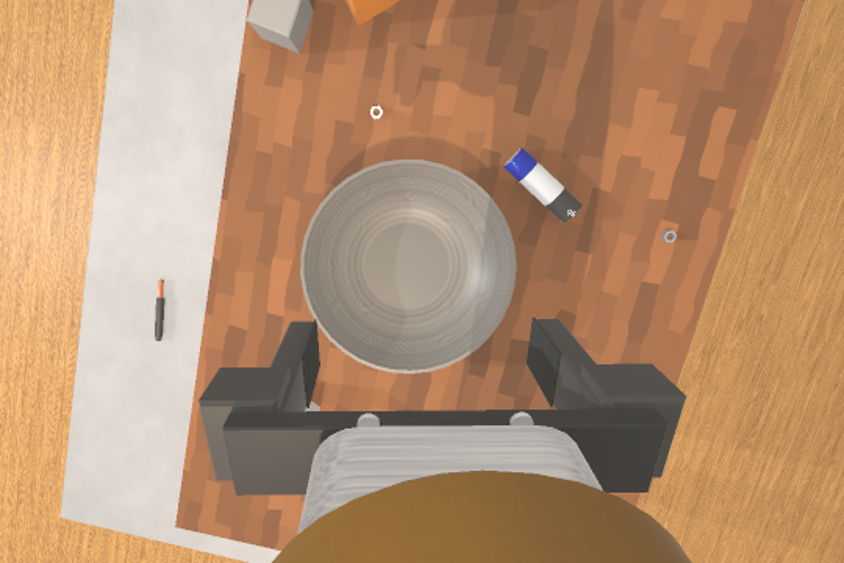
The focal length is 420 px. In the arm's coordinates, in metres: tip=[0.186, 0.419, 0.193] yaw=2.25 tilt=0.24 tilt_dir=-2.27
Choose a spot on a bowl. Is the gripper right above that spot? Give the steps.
Bowl: at (408, 266)
Going straight down, the gripper lands at: (413, 266)
Error right in the image ≈ -0.004 m
Error up in the image ≈ 0.000 m
Image right, in the arm's axes = (cos(yaw), sin(yaw)) = (cos(2.25), sin(2.25)) = (-0.628, 0.778)
Image up, in the arm's axes = (-sin(yaw), cos(yaw)) = (-0.778, -0.628)
Move = error right × image right + error up × image up = -0.004 × (-0.628, 0.778) + 0.000 × (-0.778, -0.628) = (0.003, -0.003) m
Goal = tip + move = (0.186, 0.419) + (0.003, -0.003) = (0.189, 0.416) m
Length of the move = √(0.003² + (-0.003)²) = 0.004 m
Lined up (within 0.02 m)? 0.004 < 0.02, so yes
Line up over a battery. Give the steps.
Battery: at (543, 185)
Going straight down, the gripper lands at: (413, 266)
Error right in the image ≈ 0.106 m
Error up in the image ≈ 0.069 m
Image right, in the arm's axes = (cos(yaw), sin(yaw)) = (cos(2.25), sin(2.25)) = (-0.628, 0.778)
Image up, in the arm's axes = (-sin(yaw), cos(yaw)) = (-0.778, -0.628)
Move = error right × image right + error up × image up = 0.106 × (-0.628, 0.778) + 0.069 × (-0.778, -0.628) = (-0.120, 0.039) m
Goal = tip + move = (0.186, 0.419) + (-0.120, 0.039) = (0.066, 0.458) m
Length of the move = √((-0.120)² + 0.039²) = 0.126 m
Lined up already (within 0.02 m)? 0.126 ≥ 0.02, so no
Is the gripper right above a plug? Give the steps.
Plug: at (160, 313)
Going straight down, the gripper lands at: (413, 266)
Error right in the image ≈ -0.239 m
Error up in the image ≈ -0.045 m
Image right, in the arm's axes = (cos(yaw), sin(yaw)) = (cos(2.25), sin(2.25)) = (-0.628, 0.778)
Image up, in the arm's axes = (-sin(yaw), cos(yaw)) = (-0.778, -0.628)
Move = error right × image right + error up × image up = -0.239 × (-0.628, 0.778) + (-0.045) × (-0.778, -0.628) = (0.185, -0.158) m
Goal = tip + move = (0.186, 0.419) + (0.185, -0.158) = (0.371, 0.261) m
Length of the move = √(0.185² + (-0.158)²) = 0.243 m
Lined up (within 0.02 m)? 0.243 ≥ 0.02, so no
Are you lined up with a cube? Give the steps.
Cube: at (282, 21)
Going straight down, the gripper lands at: (413, 266)
Error right in the image ≈ -0.102 m
Error up in the image ≈ 0.193 m
Image right, in the arm's axes = (cos(yaw), sin(yaw)) = (cos(2.25), sin(2.25)) = (-0.628, 0.778)
Image up, in the arm's axes = (-sin(yaw), cos(yaw)) = (-0.778, -0.628)
Move = error right × image right + error up × image up = -0.102 × (-0.628, 0.778) + 0.193 × (-0.778, -0.628) = (-0.086, -0.201) m
Goal = tip + move = (0.186, 0.419) + (-0.086, -0.201) = (0.100, 0.218) m
Length of the move = √((-0.086)² + (-0.201)²) = 0.219 m
Lined up (within 0.02 m)? 0.219 ≥ 0.02, so no
